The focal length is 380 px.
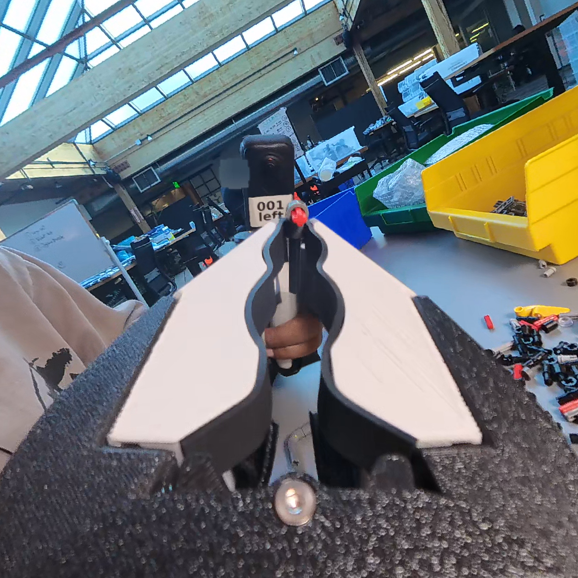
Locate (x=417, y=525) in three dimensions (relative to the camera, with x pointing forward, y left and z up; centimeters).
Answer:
(5.1, -1.7, -3.1)

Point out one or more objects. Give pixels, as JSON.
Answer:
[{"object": "thin black rod", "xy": [295, 259]}]

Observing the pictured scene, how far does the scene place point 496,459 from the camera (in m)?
0.062

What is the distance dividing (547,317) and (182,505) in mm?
298

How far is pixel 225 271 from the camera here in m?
0.104

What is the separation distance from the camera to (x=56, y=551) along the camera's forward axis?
2.00 inches

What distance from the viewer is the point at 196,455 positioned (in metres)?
0.064

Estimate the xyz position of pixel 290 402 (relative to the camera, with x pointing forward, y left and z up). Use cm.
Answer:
(35.7, -0.2, -10.3)

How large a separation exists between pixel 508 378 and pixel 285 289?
19.8 cm

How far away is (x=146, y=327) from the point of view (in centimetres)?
8.7

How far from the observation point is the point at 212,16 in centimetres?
450.5

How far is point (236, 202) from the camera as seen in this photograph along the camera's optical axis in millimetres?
412

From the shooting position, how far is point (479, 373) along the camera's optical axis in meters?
0.076

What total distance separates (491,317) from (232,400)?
0.986ft
